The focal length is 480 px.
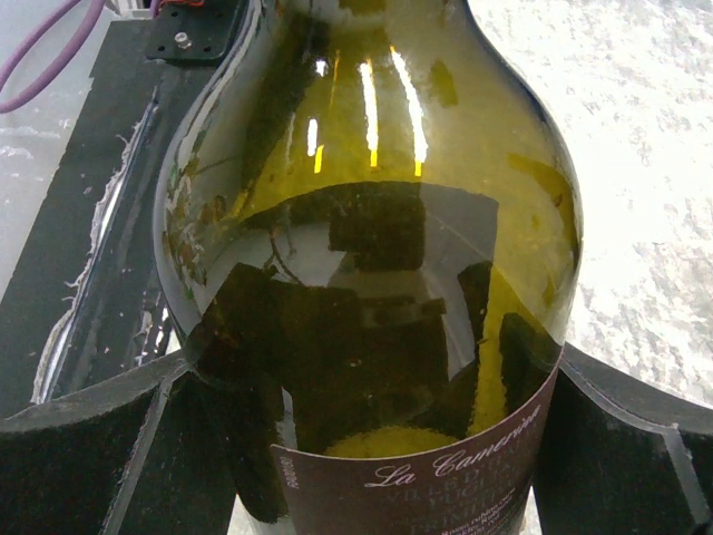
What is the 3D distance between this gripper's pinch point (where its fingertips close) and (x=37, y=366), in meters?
0.278

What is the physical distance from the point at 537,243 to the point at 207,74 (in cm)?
40.0

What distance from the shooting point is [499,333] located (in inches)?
2.74

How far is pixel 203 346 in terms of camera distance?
0.075 meters

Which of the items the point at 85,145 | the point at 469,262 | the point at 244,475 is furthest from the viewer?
the point at 85,145

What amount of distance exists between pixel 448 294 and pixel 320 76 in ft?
0.108

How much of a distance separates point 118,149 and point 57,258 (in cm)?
9.3

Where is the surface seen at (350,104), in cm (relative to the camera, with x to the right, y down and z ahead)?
(-0.1, -2.1, 6.2)

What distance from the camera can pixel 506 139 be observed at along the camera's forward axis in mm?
68

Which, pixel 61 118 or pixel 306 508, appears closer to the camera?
pixel 306 508

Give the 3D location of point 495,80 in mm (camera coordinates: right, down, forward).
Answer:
(21, -28, 70)

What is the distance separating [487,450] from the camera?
2.94 inches

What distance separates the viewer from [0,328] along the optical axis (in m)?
0.340

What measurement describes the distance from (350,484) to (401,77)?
2.30 inches

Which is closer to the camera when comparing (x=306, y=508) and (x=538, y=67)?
(x=306, y=508)

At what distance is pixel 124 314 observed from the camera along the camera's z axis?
0.334 meters

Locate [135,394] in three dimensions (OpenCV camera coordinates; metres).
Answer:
(-0.038, 0.022, 0.088)

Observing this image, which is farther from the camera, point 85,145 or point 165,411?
point 85,145

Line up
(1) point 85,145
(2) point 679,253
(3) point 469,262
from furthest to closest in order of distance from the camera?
(1) point 85,145 > (2) point 679,253 > (3) point 469,262

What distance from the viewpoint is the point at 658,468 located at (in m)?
0.057

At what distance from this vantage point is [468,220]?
0.210 feet

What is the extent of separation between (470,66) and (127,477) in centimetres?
8.1

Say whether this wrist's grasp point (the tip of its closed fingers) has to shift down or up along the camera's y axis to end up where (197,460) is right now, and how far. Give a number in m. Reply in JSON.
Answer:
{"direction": "down", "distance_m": 0.022}

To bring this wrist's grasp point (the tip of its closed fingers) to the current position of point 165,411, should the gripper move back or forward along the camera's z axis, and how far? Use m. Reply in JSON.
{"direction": "back", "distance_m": 0.059}

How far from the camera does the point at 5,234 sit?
371mm

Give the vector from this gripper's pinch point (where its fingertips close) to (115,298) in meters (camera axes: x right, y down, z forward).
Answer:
(-0.170, 0.002, 0.190)

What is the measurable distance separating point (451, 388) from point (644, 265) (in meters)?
0.286
